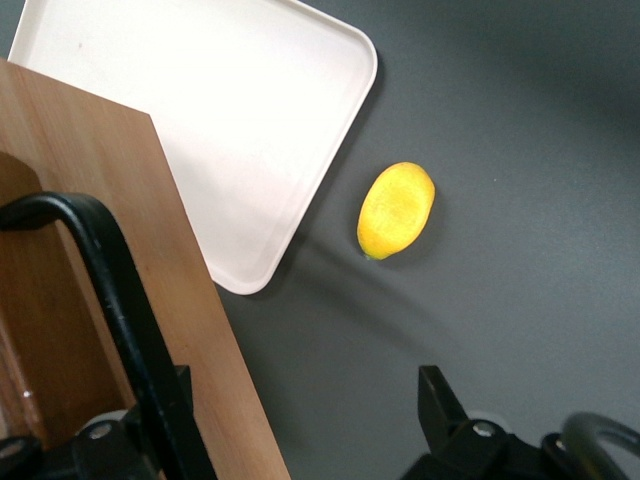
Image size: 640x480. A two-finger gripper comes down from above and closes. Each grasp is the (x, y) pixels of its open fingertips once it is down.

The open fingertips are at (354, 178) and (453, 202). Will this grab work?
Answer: Yes

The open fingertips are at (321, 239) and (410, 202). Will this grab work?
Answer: No

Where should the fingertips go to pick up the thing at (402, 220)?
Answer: [[357, 195], [435, 228]]

